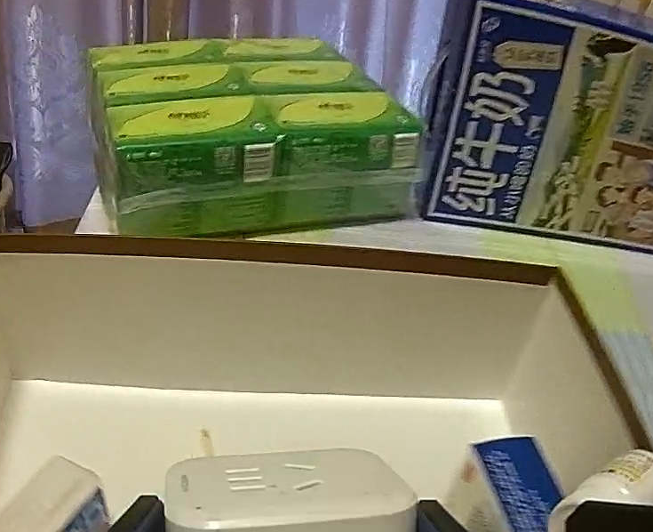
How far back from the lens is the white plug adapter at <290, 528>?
4.9 inches
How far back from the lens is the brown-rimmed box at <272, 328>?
15.4 inches
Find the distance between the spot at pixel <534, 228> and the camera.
24.8 inches
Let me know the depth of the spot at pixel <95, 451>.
14.4 inches
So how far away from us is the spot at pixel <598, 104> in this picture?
21.5 inches
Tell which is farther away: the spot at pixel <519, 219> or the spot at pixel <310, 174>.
The spot at pixel <519, 219>
